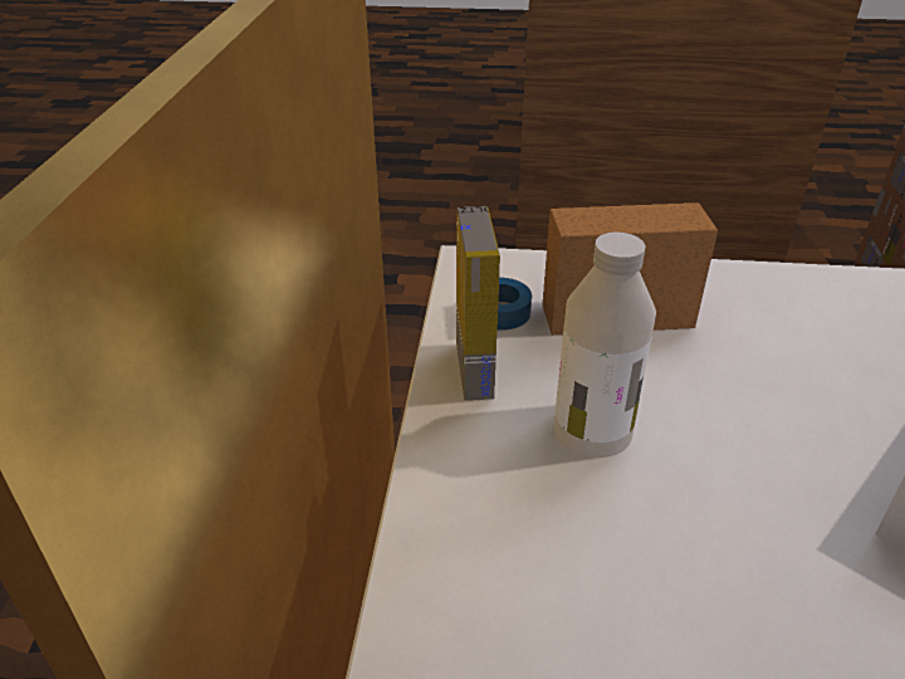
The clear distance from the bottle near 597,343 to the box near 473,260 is 5 centimeters.
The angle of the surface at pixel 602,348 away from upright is 0 deg.
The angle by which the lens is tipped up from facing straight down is 53 deg.
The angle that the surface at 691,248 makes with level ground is 90 deg.
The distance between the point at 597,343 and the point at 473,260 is 10 centimeters.
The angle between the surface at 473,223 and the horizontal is 0 deg.
